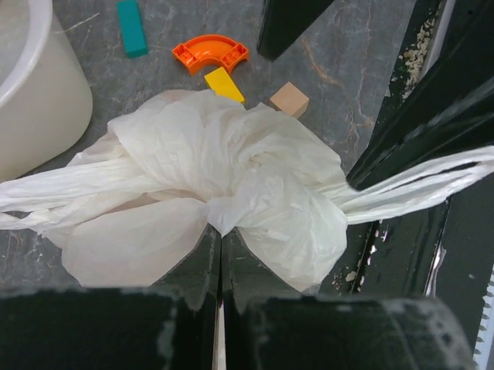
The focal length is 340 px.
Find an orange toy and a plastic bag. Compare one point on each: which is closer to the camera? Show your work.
Orange toy: at (211, 49), depth ≈ 39.1 cm
Plastic bag: at (197, 161), depth ≈ 16.1 cm
Depths: 16.1 < 39.1
Closer: plastic bag
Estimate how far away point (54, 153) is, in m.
0.366
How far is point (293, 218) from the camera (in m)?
0.145
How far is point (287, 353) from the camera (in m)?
0.030
